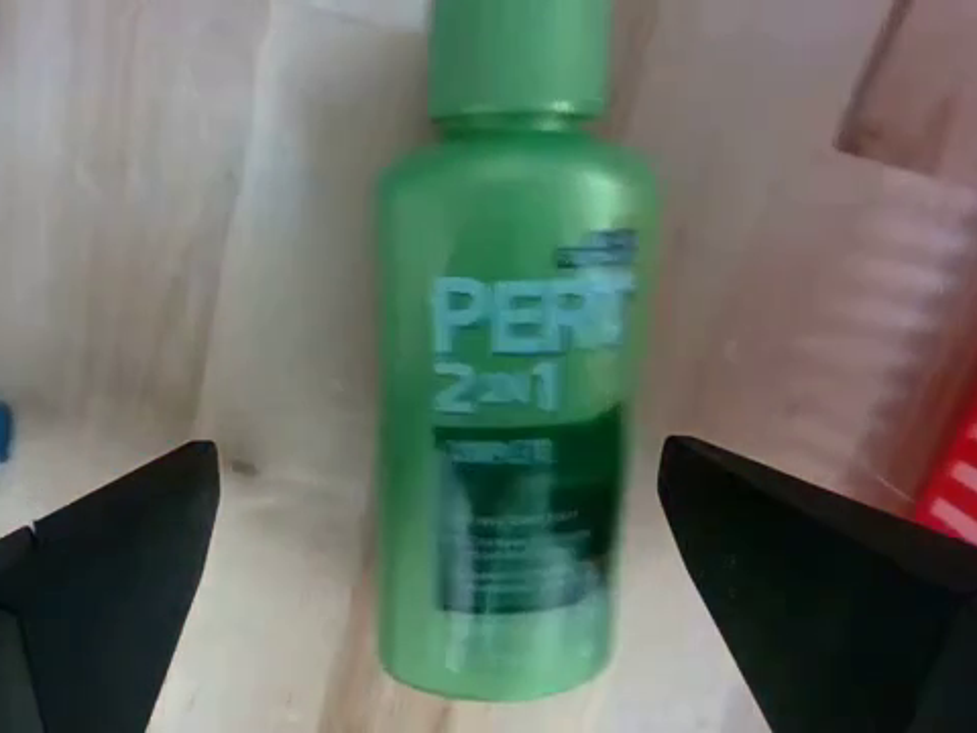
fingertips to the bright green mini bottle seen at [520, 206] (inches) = 1.9
